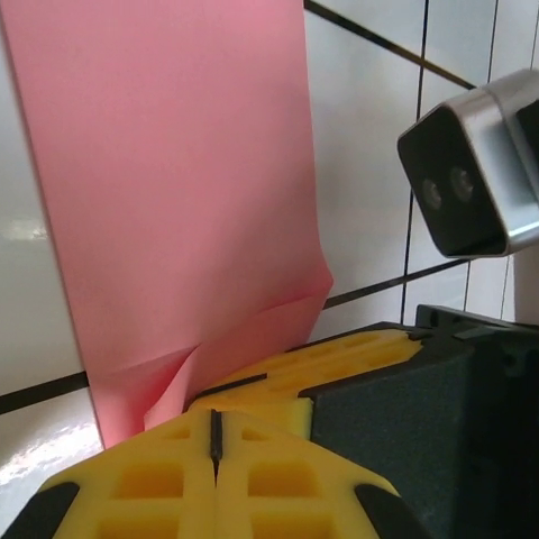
### Along the direction of approach, how far does the paper located at x=179, y=191 lie ahead of the tips? Answer in a sentence.
Projected onto the approach axis, the distance from the fingertips to the paper located at x=179, y=191 comes to 4.1 centimetres.

### For alignment with the paper located at x=179, y=191, how should the TCP move across and up or down in its own frame? Answer in a sentence.
To center the paper located at x=179, y=191 on the tool axis, the gripper moves 1.0 centimetres to the left and 4.1 centimetres up.

